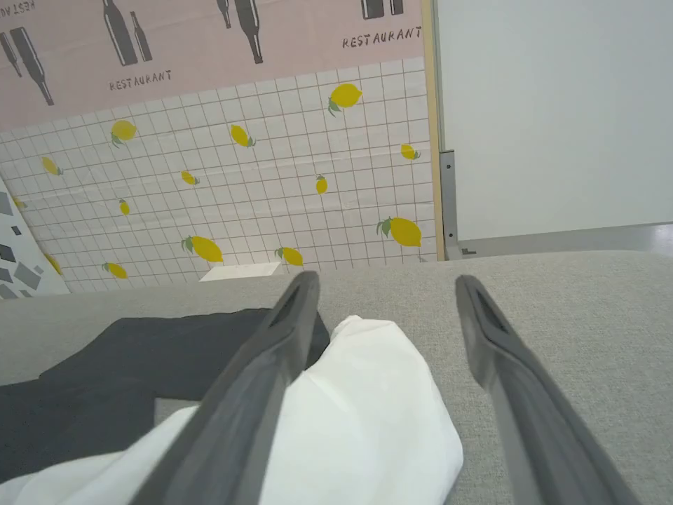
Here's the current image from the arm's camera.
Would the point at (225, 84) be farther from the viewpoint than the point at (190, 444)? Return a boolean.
True
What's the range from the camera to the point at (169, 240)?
Roughly 110.2cm.
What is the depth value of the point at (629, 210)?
Roughly 96.8cm.
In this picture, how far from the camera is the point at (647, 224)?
Roughly 97.7cm.
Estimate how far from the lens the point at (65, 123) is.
Roughly 98.3cm.
